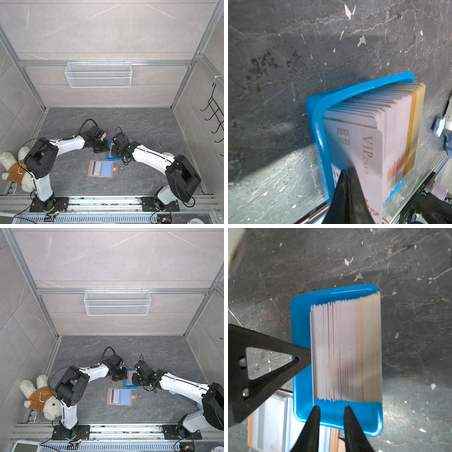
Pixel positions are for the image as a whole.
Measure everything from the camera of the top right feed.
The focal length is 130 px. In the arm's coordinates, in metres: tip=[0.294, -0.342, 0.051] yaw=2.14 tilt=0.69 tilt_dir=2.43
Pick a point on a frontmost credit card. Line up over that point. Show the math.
Frontmost credit card: pixel (363, 147)
Spot straight below the gripper: (326, 154)
Error right in the image ≈ 0.001 m
Error up in the image ≈ 0.031 m
Image right, in the arm's axes = (cos(yaw), sin(yaw)) = (cos(2.14), sin(2.14)) = (-0.539, 0.842)
Image up, in the arm's axes = (-sin(yaw), cos(yaw)) = (-0.842, -0.539)
Move = error right * image right + error up * image up = 0.001 * (-0.539, 0.842) + 0.031 * (-0.842, -0.539) = (-0.027, -0.016) m
Target = tip + move = (0.294, -0.342) + (-0.027, -0.016) = (0.267, -0.358) m
Distance to move = sqrt((-0.027)^2 + (-0.016)^2) = 0.031 m
Lined up to begin with (within 0.02 m)? 0.031 >= 0.02, so no
